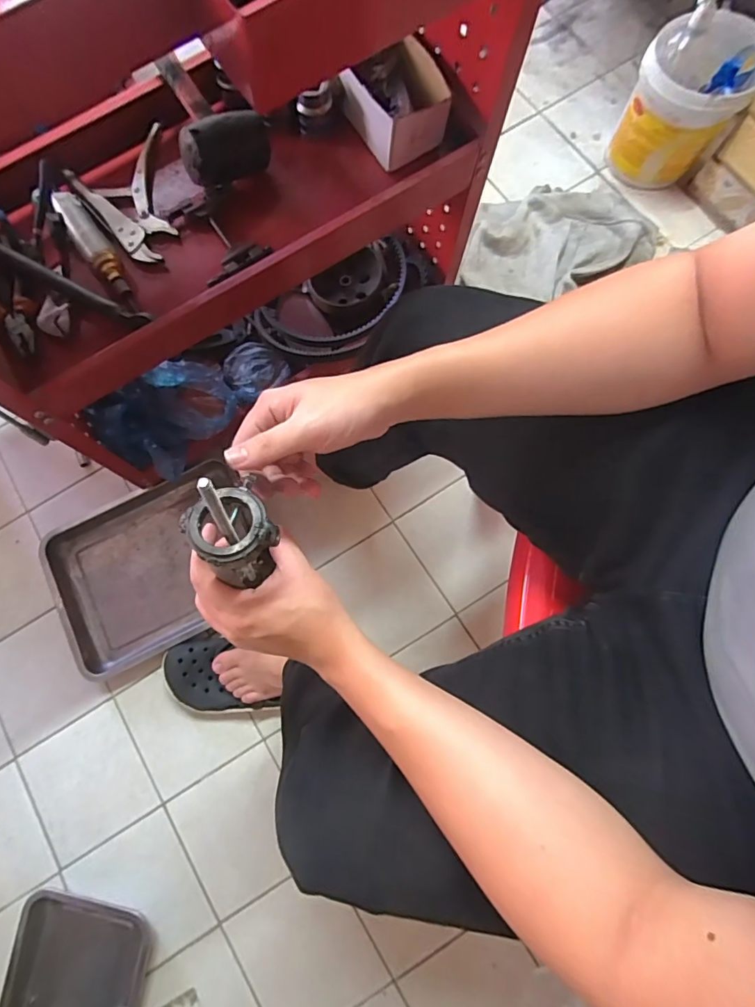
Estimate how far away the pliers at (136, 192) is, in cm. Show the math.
Edge pixels: (159, 123), (146, 264)
Physical size across the view: about 19.1 cm
Size in the image = sqrt((159 - 146)^2 + (264 - 123)^2) = 142 px
Focal length: about 480 px
Distance from the camera = focal length * physical size / size in the image = 480 * 19.1 / 142 = 64.6 cm
